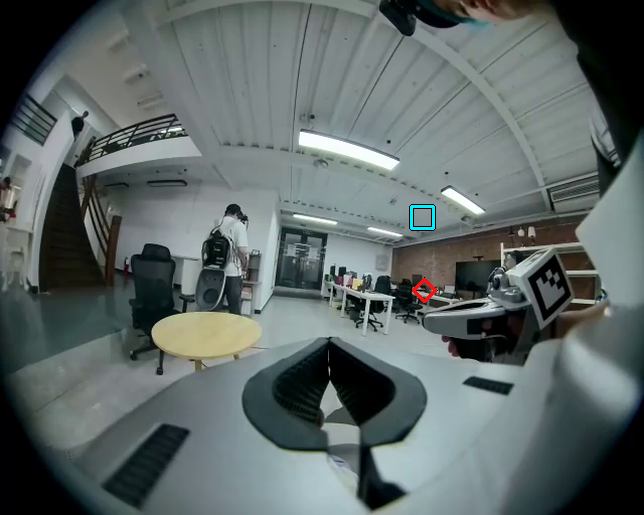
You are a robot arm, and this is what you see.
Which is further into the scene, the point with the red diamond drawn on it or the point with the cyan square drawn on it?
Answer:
Probably the point with the red diamond drawn on it.
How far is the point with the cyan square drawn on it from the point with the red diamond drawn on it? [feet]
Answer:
Best guess: 7.5 ft.
